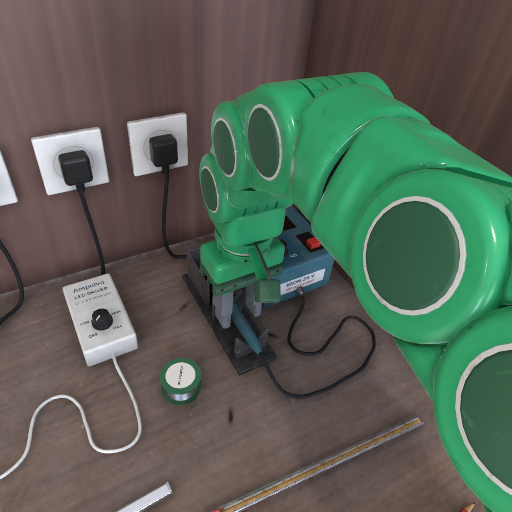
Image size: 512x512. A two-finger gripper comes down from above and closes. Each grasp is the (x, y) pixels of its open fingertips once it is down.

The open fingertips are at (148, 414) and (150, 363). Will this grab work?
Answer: No

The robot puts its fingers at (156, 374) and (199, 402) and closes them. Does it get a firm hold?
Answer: Yes

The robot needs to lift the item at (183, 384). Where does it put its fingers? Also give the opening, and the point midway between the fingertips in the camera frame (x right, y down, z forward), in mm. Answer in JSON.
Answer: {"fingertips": [[153, 387], [209, 381]], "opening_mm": 72, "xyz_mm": [-97, 167, 588]}

